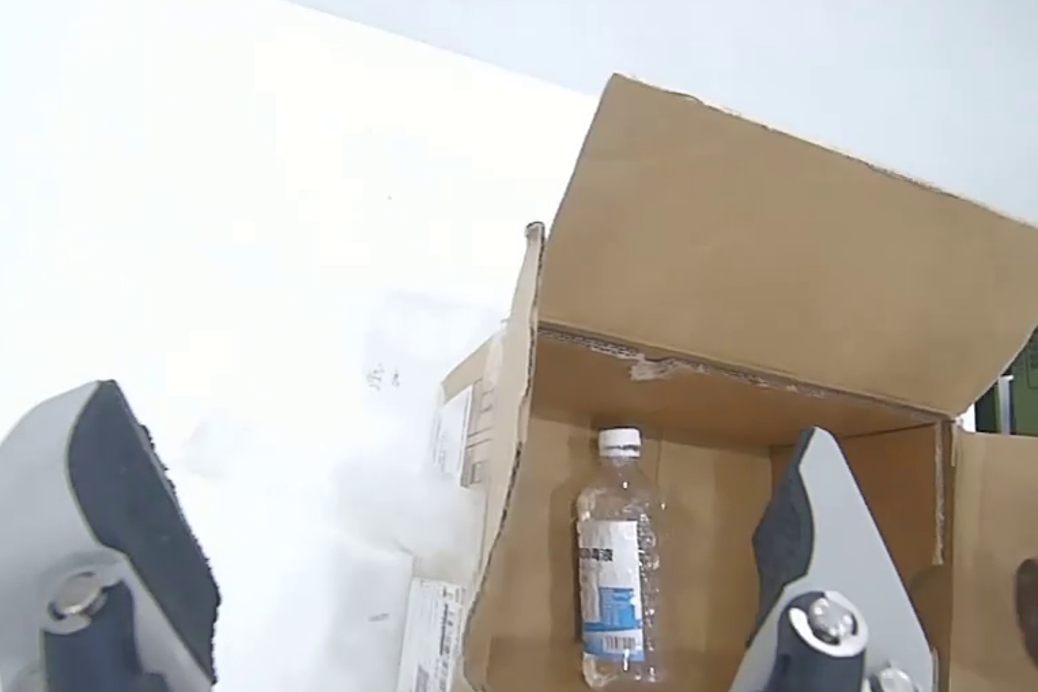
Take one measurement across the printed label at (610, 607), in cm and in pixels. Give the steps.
Real size ≈ 9.0 cm
Opposite edges: (607, 521), (613, 657)
Apparent size = √((613 − 607)² + (657 − 521)²) = 136 px
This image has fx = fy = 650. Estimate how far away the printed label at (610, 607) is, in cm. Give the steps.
Depth = focal length × real size / apparent size = 650 × 9.0 / 136 = 43.0 cm
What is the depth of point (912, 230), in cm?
32.1
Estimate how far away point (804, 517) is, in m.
0.10
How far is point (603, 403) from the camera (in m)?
0.46
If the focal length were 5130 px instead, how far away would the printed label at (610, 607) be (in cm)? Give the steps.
Depth = focal length × real size / apparent size = 5130 × 9.0 / 136 = 339.5 cm
